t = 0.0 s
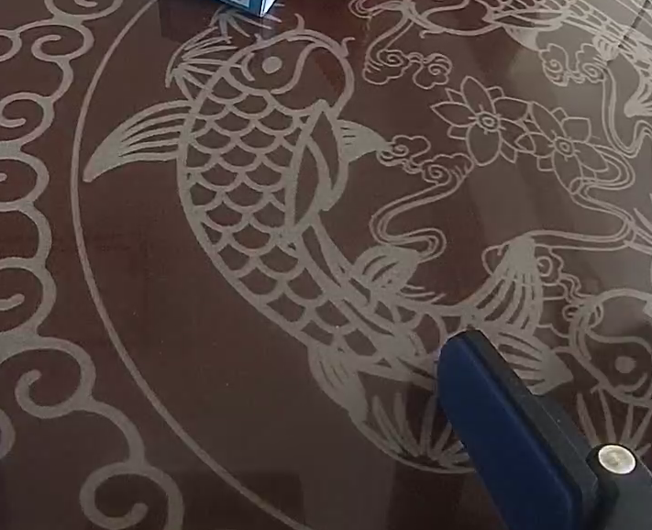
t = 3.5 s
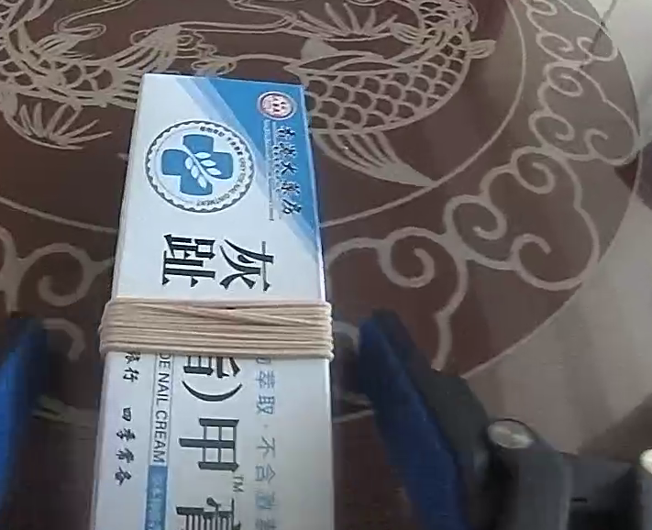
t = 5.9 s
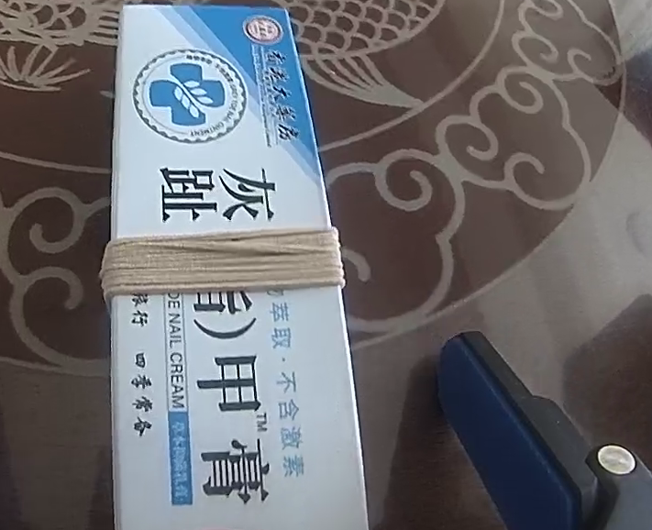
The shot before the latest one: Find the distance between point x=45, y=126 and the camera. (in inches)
5.8 in
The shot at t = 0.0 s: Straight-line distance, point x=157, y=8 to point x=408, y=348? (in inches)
4.9 in
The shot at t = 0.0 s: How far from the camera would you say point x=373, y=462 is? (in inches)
4.4 in
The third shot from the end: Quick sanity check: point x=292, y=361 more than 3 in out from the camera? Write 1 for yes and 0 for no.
1
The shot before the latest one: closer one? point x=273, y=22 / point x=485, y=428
Point x=485, y=428
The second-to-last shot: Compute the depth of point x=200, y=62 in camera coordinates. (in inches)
6.6 in
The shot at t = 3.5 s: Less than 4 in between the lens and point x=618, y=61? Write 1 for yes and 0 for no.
0
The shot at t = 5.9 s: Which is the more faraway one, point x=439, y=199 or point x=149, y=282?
Point x=439, y=199
